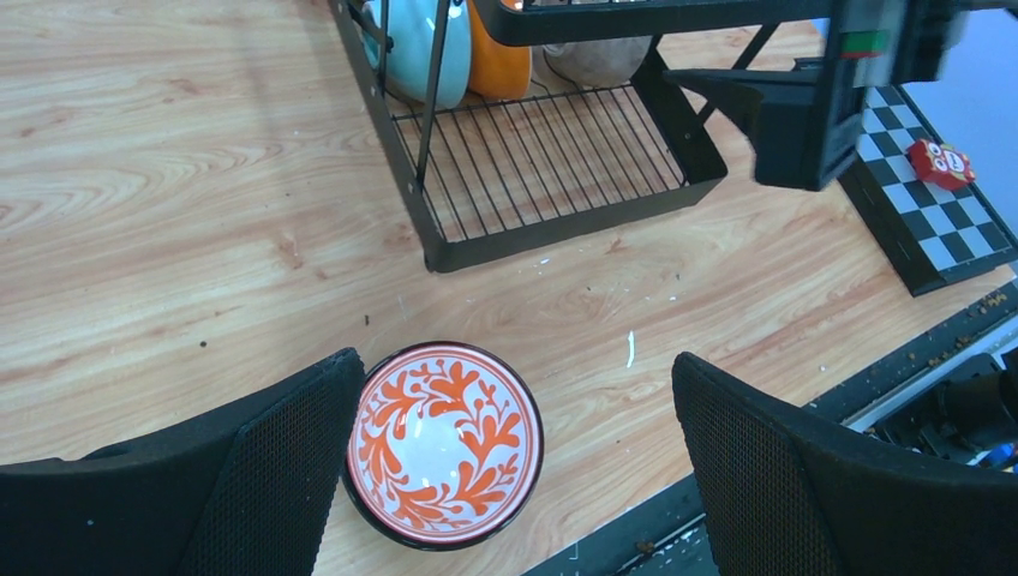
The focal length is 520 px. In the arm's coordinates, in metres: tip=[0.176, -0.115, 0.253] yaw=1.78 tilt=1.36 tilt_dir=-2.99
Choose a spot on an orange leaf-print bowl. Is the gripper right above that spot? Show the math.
Orange leaf-print bowl: at (447, 438)
Going straight down, the gripper lands at: (433, 469)
Gap right in the picture ≈ 0.008 m
Gap up in the picture ≈ 0.021 m
Picture right, in the arm's axes = (cos(yaw), sin(yaw)) = (cos(1.78), sin(1.78)) = (-0.208, 0.978)
Picture up, in the arm's axes = (-sin(yaw), cos(yaw)) = (-0.978, -0.208)
Move = gap right * picture right + gap up * picture up = 0.008 * (-0.208, 0.978) + 0.021 * (-0.978, -0.208) = (-0.022, 0.003) m
New position = tip + move = (0.176, -0.115) + (-0.022, 0.003) = (0.154, -0.112) m
Distance to move = sqrt((-0.022)^2 + 0.003^2) = 0.022 m
Lined up (within 0.02 m)? 0.022 >= 0.02, so no
